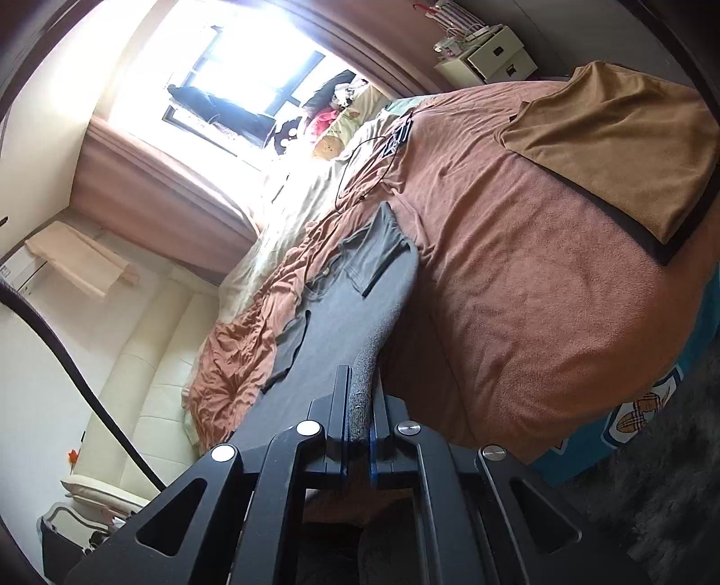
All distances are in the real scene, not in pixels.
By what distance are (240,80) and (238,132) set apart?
2.908ft

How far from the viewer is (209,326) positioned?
1.874 meters

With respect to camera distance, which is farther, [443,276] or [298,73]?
[298,73]

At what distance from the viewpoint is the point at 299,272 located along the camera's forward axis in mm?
974

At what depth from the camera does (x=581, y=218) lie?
0.216 metres

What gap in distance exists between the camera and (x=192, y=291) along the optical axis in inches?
80.74

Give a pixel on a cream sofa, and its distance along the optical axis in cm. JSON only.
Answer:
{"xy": [152, 360], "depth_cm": 139.5}

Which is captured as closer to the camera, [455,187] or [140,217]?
[455,187]

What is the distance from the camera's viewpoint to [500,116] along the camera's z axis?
0.409m

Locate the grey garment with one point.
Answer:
[341, 306]

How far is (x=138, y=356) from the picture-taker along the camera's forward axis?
4.397ft

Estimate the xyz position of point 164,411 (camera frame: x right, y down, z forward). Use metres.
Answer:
(-1.026, 0.580, 1.192)

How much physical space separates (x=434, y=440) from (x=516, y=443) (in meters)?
0.182

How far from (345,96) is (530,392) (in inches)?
78.19

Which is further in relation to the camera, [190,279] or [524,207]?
[190,279]

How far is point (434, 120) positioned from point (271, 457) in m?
0.783

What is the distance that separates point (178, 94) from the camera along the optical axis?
1.449 m

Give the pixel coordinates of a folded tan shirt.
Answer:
(617, 149)

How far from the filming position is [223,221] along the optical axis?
6.038ft

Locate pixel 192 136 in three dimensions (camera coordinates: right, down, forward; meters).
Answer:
(-1.643, -1.694, 2.159)

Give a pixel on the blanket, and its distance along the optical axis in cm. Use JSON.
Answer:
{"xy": [517, 293], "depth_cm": 25.4}
